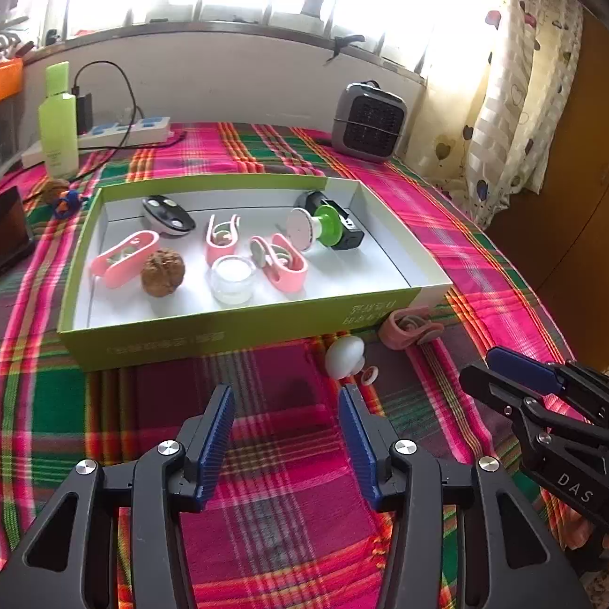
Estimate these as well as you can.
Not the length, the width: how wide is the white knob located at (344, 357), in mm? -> roughly 22 mm
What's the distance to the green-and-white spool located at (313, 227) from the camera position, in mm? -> roughly 198 mm
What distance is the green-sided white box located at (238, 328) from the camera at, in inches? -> roughly 5.5 in
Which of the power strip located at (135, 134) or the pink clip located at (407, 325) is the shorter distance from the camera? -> the pink clip
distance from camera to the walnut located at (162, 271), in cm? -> roughly 15.3 cm
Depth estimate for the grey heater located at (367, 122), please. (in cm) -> roughly 37.1 cm
